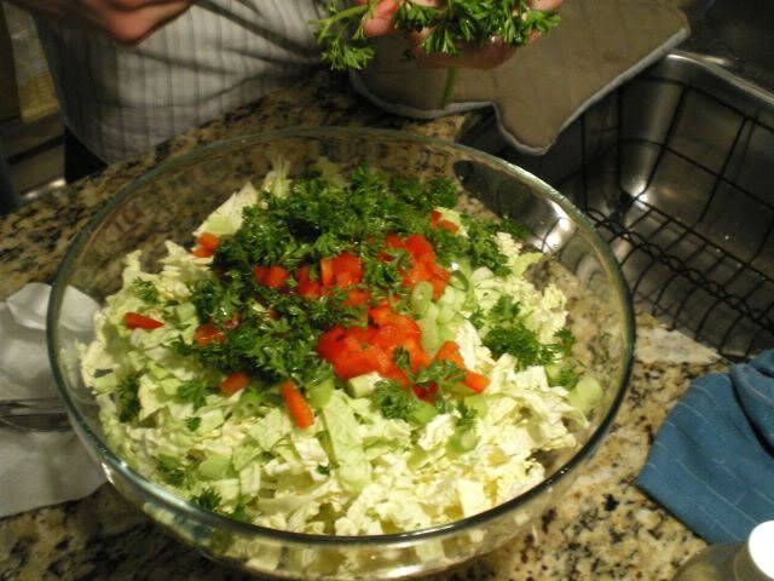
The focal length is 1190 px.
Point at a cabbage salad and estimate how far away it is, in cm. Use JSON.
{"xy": [339, 360], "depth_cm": 60.1}
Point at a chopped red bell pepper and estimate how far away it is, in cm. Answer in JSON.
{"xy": [296, 404], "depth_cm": 59.2}
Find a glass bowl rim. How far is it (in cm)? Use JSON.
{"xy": [317, 538], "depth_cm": 51.4}
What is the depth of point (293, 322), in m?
0.605
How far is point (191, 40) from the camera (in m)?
0.875
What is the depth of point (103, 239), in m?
0.661
